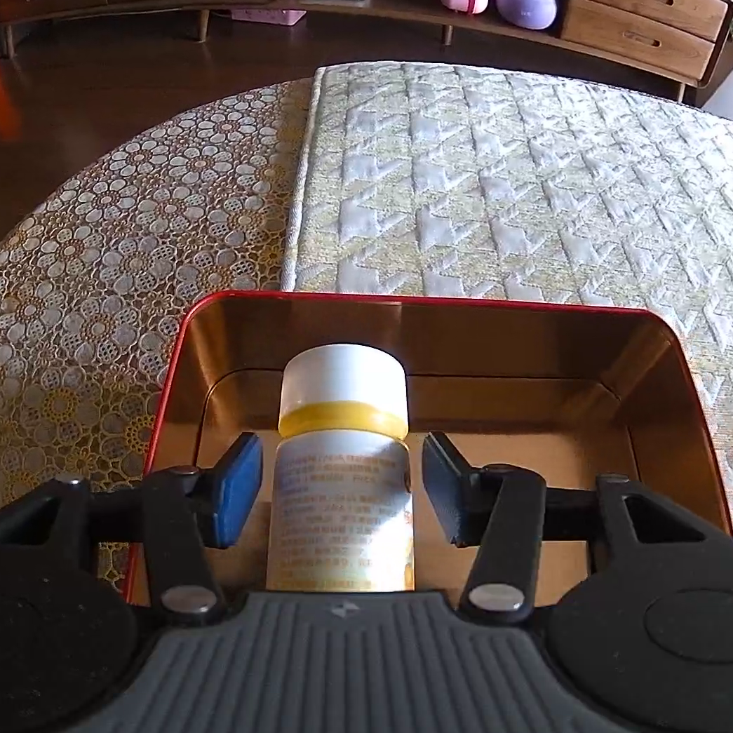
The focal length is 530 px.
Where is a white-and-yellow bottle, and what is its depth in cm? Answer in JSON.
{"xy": [342, 533], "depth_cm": 12.9}
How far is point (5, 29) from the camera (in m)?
1.445
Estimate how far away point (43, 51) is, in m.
1.533
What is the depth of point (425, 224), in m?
0.290
